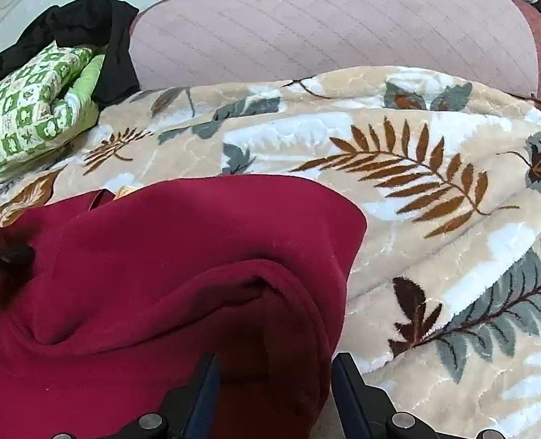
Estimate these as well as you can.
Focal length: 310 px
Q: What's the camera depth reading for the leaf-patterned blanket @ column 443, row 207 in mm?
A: 219
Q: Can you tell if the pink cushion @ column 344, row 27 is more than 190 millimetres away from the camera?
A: Yep
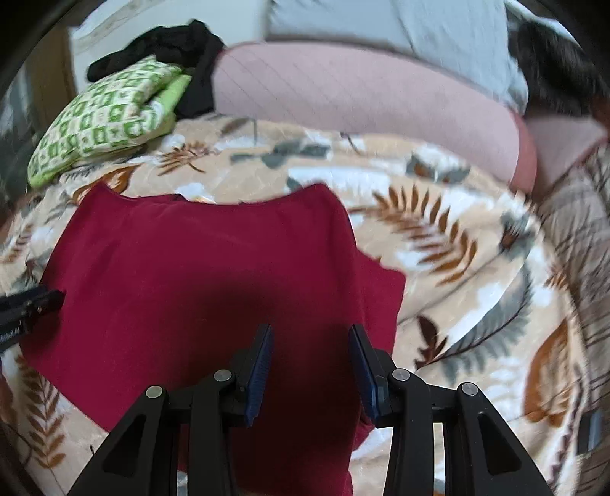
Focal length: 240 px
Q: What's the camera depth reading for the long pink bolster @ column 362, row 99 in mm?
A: 310
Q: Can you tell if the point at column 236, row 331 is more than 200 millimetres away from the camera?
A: Nope
